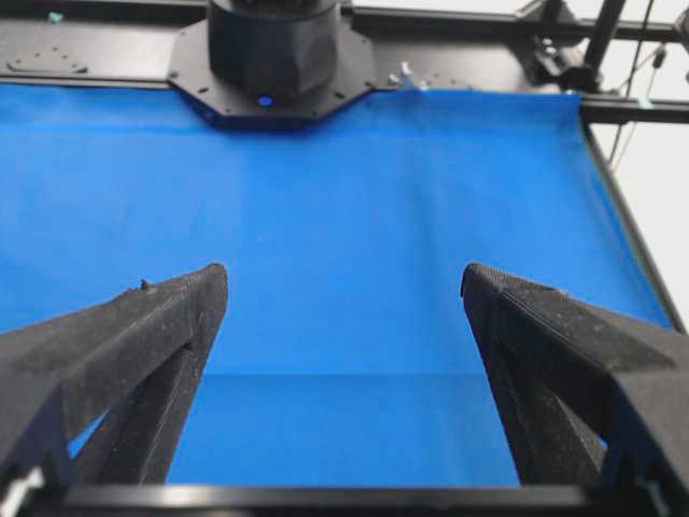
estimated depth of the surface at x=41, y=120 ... 60.8 cm
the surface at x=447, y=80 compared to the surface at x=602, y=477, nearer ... The surface at x=602, y=477
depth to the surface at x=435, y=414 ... 44.0 cm
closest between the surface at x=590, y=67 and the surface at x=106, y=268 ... The surface at x=106, y=268
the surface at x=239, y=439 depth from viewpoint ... 41.9 cm
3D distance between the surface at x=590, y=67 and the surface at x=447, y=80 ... 15.6 cm
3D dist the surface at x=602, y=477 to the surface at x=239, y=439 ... 34.7 cm
